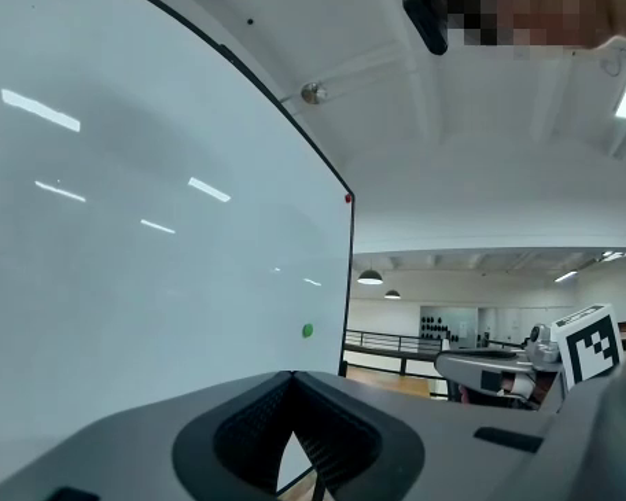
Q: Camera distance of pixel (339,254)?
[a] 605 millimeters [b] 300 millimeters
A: a
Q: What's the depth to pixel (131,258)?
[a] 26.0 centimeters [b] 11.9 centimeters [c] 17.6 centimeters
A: c
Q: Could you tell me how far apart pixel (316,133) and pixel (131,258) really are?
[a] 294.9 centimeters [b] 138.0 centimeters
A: a
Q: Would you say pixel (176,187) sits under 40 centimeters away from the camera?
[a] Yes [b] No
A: a
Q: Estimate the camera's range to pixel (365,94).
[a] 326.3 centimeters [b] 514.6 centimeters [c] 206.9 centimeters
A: c
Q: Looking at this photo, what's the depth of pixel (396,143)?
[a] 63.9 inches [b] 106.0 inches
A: b
